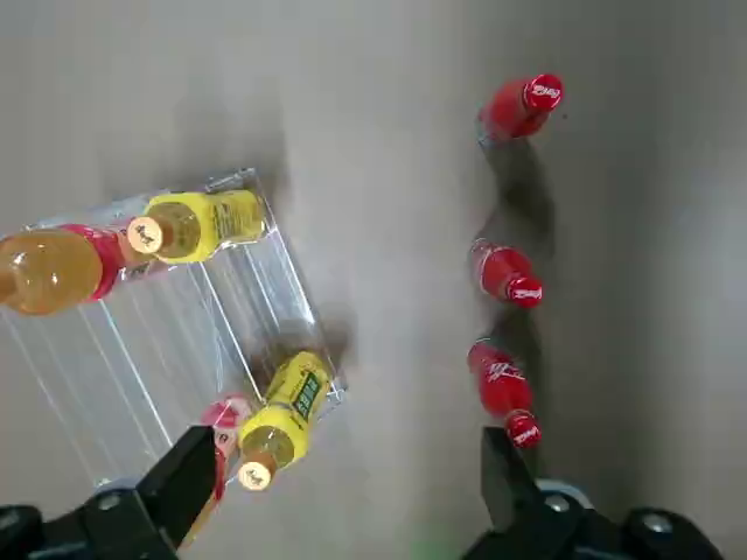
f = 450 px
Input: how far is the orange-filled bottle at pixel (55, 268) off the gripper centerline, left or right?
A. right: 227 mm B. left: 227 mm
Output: B. left: 227 mm
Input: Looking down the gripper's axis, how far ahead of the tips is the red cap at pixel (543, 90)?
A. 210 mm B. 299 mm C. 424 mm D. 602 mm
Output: A. 210 mm
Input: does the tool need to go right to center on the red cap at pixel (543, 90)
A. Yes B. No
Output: A. Yes
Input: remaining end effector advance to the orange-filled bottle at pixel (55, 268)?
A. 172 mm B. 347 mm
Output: A. 172 mm
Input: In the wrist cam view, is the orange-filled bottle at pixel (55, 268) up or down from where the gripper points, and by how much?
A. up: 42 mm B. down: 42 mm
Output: A. up: 42 mm
